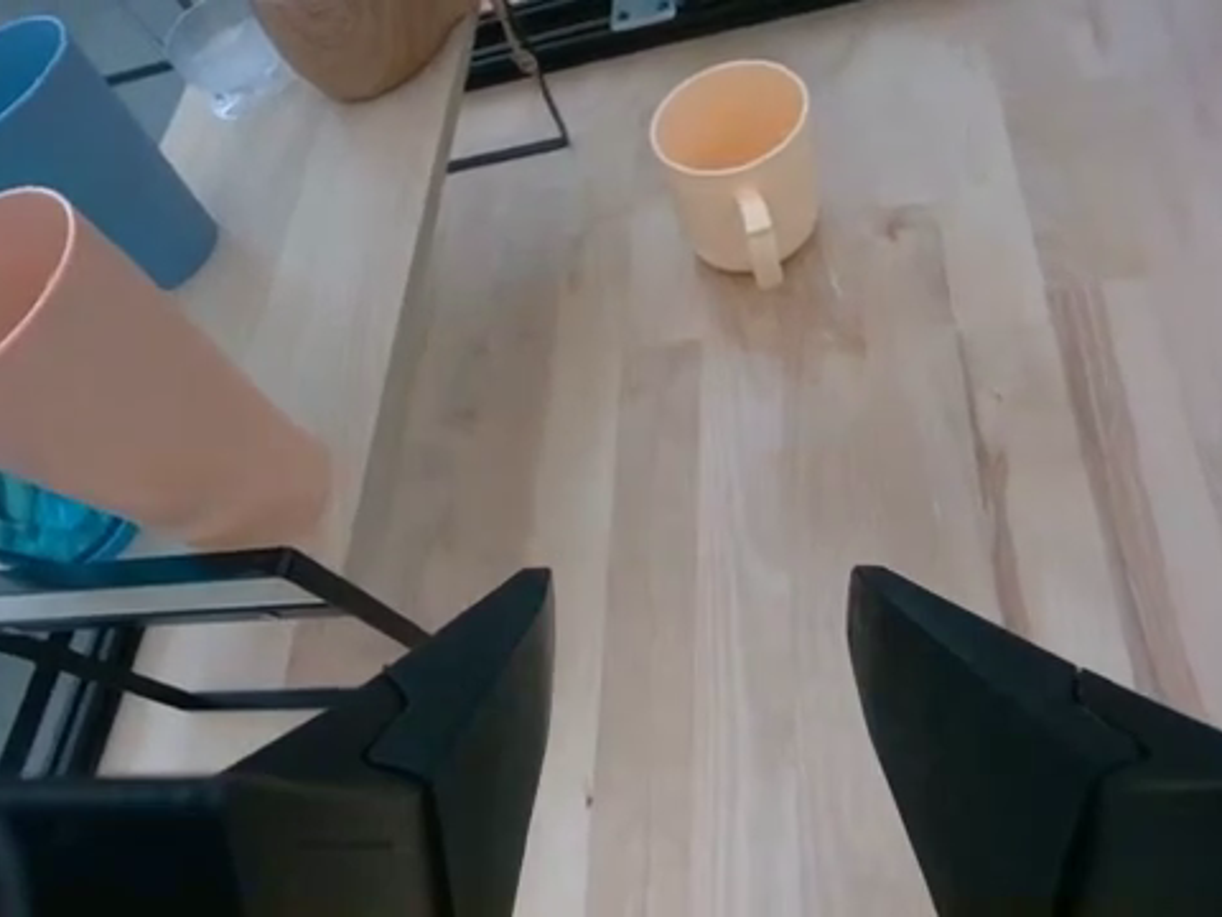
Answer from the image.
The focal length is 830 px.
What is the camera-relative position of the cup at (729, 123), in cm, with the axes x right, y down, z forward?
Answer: (5.8, -20.0, 48.0)
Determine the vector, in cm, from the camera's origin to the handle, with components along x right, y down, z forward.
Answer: (6.5, -12.7, 41.7)
